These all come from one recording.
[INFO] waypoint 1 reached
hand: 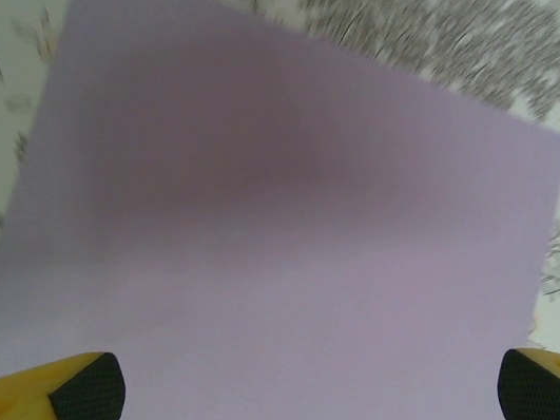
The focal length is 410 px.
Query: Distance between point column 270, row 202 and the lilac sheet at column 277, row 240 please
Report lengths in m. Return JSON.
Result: {"estimate_m": 0.013}
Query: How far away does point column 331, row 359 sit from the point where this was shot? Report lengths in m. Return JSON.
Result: {"estimate_m": 0.146}
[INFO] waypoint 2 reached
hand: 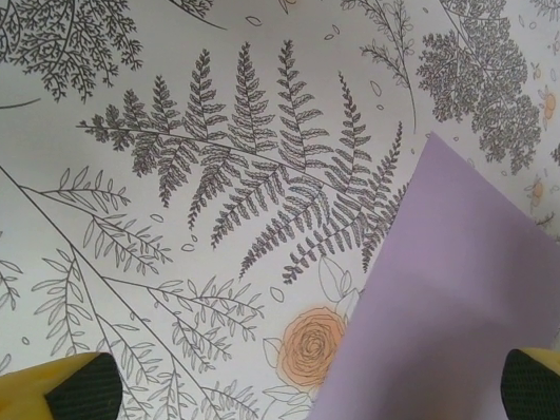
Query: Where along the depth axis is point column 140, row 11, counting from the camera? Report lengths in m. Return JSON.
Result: {"estimate_m": 0.150}
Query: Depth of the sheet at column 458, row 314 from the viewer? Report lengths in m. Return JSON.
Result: {"estimate_m": 0.244}
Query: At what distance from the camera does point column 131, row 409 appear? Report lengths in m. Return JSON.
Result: {"estimate_m": 0.160}
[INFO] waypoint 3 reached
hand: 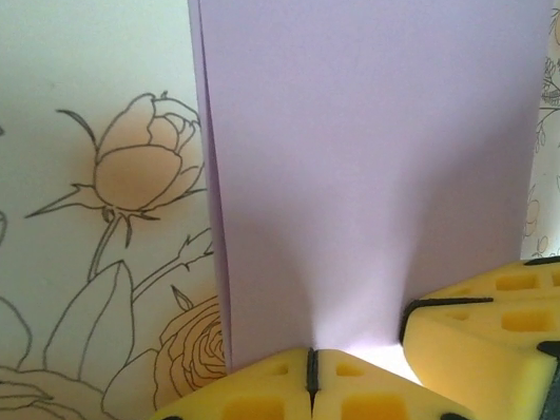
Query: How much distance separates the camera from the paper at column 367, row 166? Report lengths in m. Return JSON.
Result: {"estimate_m": 0.091}
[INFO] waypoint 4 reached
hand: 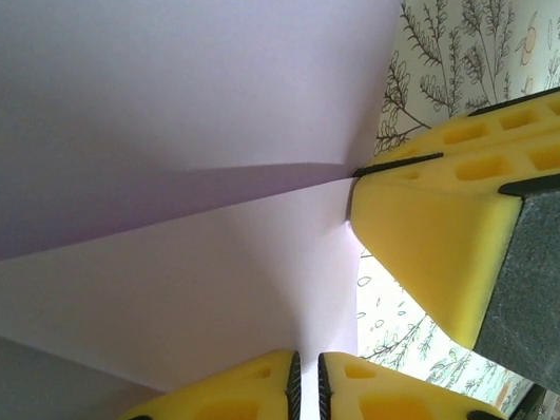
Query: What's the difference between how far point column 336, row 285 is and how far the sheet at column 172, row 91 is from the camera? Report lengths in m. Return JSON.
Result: {"estimate_m": 0.047}
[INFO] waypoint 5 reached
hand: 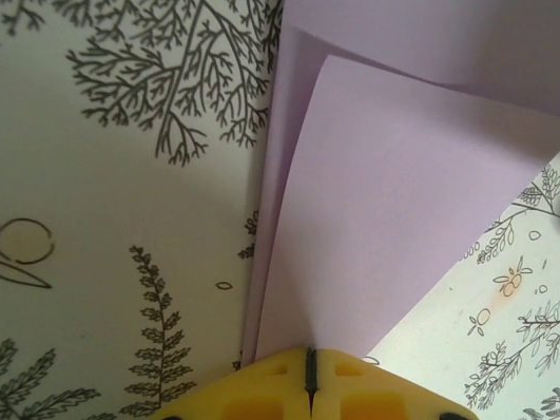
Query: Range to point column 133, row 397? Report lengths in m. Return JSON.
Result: {"estimate_m": 0.077}
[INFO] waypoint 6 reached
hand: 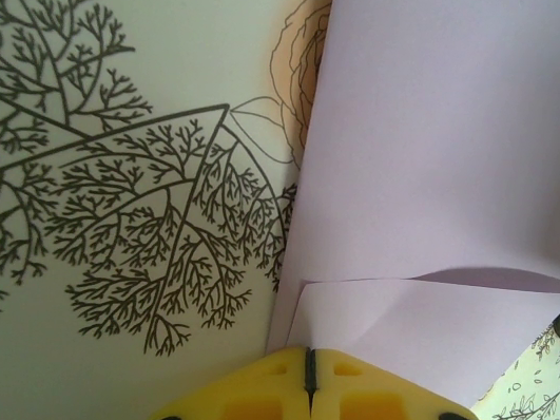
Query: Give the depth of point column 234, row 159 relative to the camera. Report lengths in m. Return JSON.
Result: {"estimate_m": 0.078}
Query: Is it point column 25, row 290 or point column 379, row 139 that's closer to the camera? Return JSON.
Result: {"estimate": "point column 25, row 290"}
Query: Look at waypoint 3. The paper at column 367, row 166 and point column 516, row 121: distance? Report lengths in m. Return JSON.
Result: {"estimate_m": 0.063}
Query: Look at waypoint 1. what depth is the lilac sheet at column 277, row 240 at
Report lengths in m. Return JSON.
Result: {"estimate_m": 0.143}
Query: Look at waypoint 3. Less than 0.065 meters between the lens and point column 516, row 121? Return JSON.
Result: {"estimate": false}
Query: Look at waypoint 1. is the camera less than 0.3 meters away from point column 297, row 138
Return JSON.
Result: {"estimate": true}
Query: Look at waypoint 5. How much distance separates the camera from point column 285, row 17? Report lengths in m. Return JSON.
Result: {"estimate_m": 0.073}
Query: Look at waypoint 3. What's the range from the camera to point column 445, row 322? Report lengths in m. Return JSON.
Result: {"estimate_m": 0.094}
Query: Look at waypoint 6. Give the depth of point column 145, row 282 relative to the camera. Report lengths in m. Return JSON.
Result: {"estimate_m": 0.075}
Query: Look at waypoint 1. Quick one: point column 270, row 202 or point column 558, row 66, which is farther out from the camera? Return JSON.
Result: {"estimate": "point column 558, row 66"}
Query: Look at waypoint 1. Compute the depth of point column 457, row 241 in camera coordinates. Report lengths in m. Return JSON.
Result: {"estimate_m": 0.157}
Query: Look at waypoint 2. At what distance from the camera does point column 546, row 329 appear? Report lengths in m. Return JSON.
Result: {"estimate_m": 0.292}
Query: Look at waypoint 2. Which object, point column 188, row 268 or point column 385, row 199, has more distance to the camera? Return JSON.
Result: {"estimate": "point column 385, row 199"}
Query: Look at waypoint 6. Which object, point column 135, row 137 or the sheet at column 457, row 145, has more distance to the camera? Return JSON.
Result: {"estimate": "sheet at column 457, row 145"}
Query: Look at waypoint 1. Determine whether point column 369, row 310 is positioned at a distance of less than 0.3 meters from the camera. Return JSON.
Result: {"estimate": true}
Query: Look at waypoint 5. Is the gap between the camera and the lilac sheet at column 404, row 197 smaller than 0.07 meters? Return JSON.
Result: {"estimate": false}
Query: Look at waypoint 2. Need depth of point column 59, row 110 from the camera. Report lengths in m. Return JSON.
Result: {"estimate_m": 0.141}
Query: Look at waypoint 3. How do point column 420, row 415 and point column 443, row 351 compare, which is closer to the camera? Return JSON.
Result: {"estimate": "point column 420, row 415"}
